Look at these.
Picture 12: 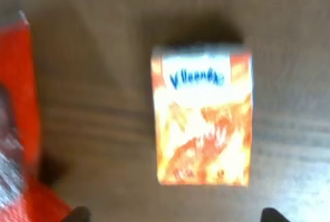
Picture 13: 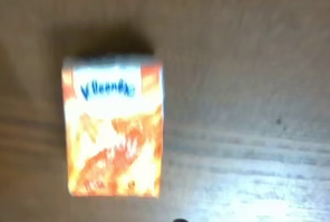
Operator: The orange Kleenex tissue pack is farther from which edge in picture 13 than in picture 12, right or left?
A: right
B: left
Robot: A
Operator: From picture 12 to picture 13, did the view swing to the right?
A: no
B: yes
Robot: B
